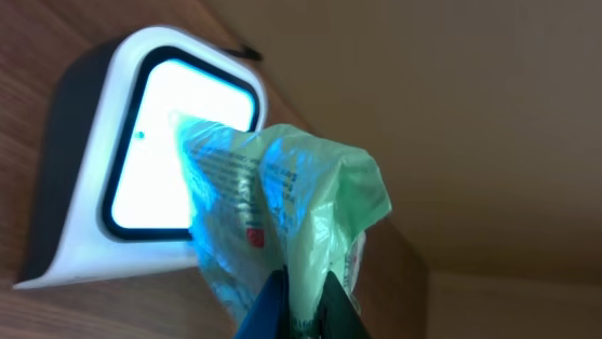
what is distance of point (246, 64) to the camera
I need it in centimetres. Tell me briefly.
Answer: It's 31.5 cm away.
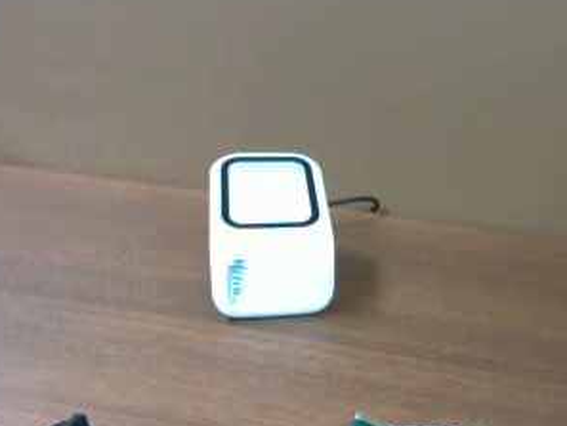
what is distance of point (69, 119) to the camera
I need it in centimetres. Tell me briefly.
Answer: It's 72.3 cm away.
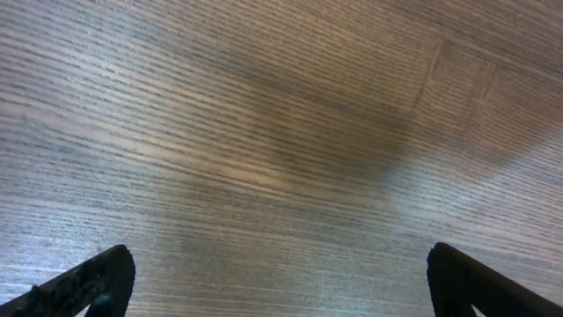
what is distance of point (15, 138) to the camera
I need it in centimetres. Tell me briefly.
Answer: It's 11.3 cm away.
